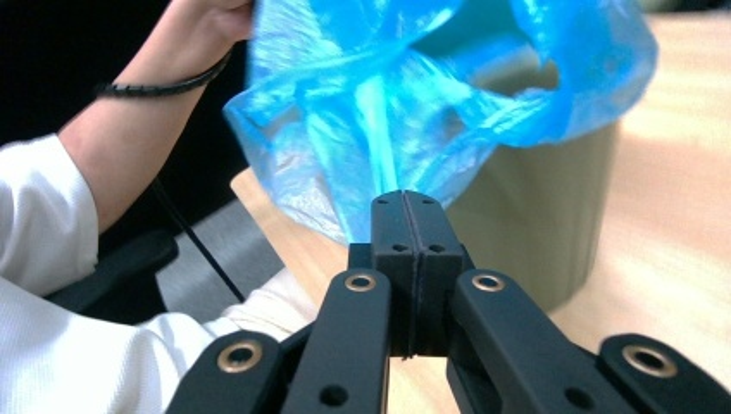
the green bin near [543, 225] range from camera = 21 centimetres
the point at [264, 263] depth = 141 centimetres
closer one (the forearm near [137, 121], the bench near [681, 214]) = the bench
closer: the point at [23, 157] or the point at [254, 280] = the point at [23, 157]
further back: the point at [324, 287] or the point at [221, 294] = the point at [221, 294]
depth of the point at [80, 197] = 36 centimetres
